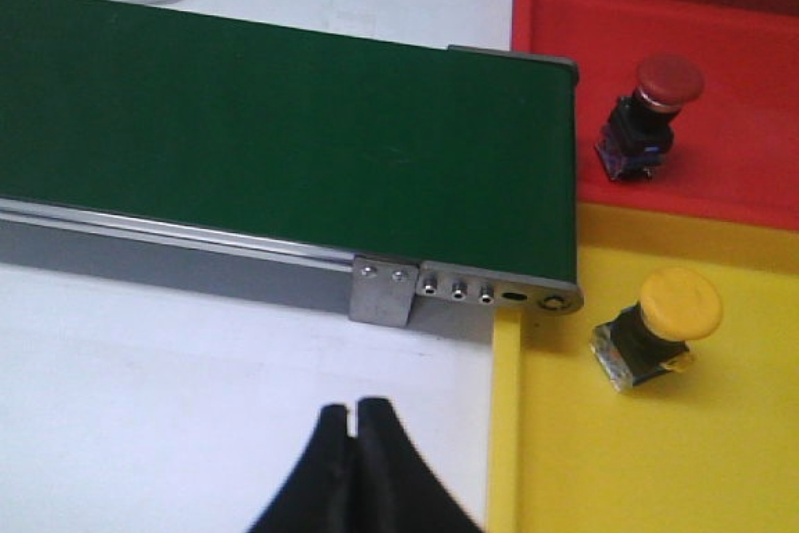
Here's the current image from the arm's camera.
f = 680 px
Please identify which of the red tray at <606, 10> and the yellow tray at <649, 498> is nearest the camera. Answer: the yellow tray
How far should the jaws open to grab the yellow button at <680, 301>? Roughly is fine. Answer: 4 centimeters
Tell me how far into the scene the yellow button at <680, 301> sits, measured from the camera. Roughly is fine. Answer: 33 centimeters
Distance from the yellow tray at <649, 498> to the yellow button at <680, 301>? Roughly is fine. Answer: 10 centimeters
